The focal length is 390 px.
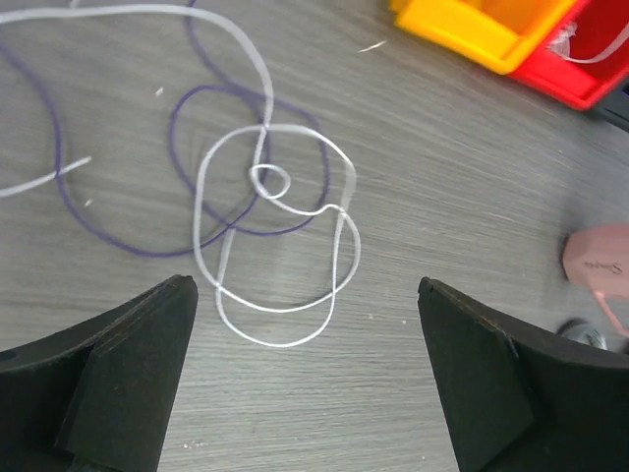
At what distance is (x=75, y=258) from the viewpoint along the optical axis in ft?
0.654

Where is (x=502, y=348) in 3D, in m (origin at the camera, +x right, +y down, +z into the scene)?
(0.041, 0.024, 0.084)

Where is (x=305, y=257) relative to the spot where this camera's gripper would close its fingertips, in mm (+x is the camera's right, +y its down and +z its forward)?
(-4, -5, 116)

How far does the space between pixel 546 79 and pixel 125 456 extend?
0.394 m

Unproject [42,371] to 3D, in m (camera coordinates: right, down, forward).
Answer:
(-0.046, 0.022, 0.064)

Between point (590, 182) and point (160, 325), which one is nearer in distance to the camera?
point (160, 325)

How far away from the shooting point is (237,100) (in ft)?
0.778

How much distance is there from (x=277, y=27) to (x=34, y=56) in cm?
13.7

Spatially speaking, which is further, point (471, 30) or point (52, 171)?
point (471, 30)

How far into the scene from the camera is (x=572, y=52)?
0.378 m

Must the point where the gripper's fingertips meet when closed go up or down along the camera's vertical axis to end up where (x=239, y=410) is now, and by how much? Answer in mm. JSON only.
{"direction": "down", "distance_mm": 93}

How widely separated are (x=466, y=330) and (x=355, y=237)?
183 mm

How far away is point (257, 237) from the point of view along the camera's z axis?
0.814ft

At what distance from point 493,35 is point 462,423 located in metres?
0.288

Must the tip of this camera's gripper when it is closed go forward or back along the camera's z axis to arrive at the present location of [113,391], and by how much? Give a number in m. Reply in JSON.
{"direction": "back", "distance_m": 0.063}

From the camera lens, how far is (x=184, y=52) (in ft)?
0.724

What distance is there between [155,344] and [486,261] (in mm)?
321

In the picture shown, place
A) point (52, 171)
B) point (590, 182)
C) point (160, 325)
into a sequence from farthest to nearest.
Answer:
point (590, 182)
point (52, 171)
point (160, 325)

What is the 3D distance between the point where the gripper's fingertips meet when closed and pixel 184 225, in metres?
0.109

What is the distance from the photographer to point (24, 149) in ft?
0.613

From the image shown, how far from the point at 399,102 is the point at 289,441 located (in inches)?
10.30

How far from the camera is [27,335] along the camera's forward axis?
19.1 cm

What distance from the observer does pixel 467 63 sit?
333 millimetres

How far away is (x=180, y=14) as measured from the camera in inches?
8.60

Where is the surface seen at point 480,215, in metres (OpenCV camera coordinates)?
(0.150, -0.020, 0.351)

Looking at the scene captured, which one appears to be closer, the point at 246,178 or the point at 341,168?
the point at 246,178

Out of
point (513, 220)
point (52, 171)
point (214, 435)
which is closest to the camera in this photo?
point (52, 171)
